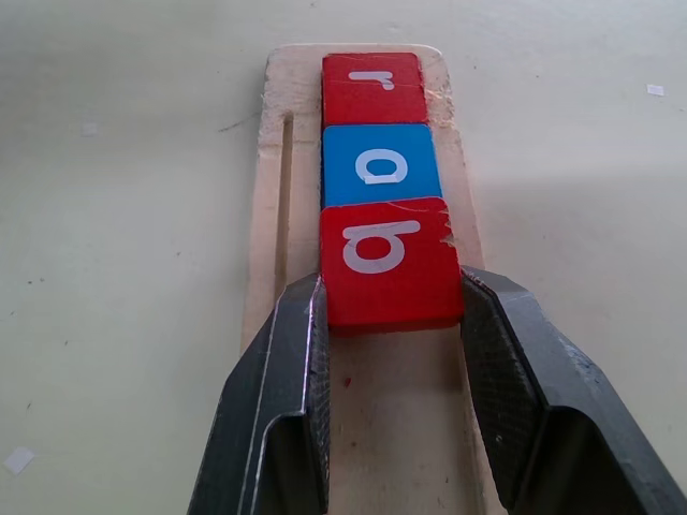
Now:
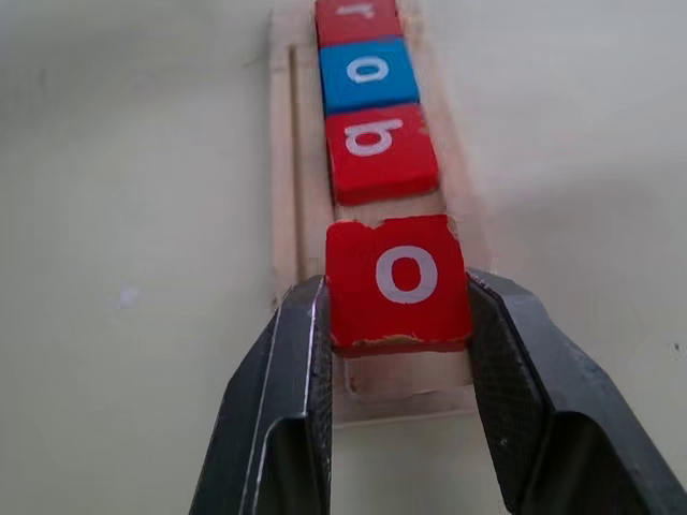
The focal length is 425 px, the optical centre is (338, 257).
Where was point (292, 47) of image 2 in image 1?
[289, 117]
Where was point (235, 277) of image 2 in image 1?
[186, 433]
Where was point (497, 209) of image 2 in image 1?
hidden
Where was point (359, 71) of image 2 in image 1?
[370, 168]
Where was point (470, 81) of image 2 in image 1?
[497, 189]
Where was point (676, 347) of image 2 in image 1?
out of view
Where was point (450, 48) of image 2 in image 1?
[476, 143]
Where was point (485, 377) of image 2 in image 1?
on the gripper
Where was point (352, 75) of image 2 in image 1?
[361, 173]
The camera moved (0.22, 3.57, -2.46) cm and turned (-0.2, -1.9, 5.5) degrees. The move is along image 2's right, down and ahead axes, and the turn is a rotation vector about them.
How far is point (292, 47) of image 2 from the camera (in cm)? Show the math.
Same point in image 1: (289, 117)
Lens distortion: small
Corrected for the turn = (289, 117) rotated by (0.2, 1.9, -5.5) degrees = (290, 121)
Parallax in y = 121 − 47 = 74 px
Pixels from centre = 121 − 257 = -136 px
Depth = (focal length × move down − pixels from centre × move ahead) / parallax = (425 × 3.57 − (-136) × (-2.46)) / 74 = (1517.25 − 334.56) / 74 = 1182.69 / 74 = 16.0 cm
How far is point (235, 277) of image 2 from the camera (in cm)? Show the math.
Same point in image 1: (186, 433)
Lens distortion: small
Corrected for the turn = (186, 433) rotated by (0.2, 1.9, -5.5) degrees = (219, 442)
Parallax in y = 442 − 277 = 165 px
Pixels from centre = 442 − 257 = 185 px
Depth = (focal length × move down − pixels from centre × move ahead) / parallax = (425 × 3.57 − 185 × (-2.46)) / 165 = (1517.25 − (-455.1)) / 165 = 1972.35 / 165 = 12.0 cm
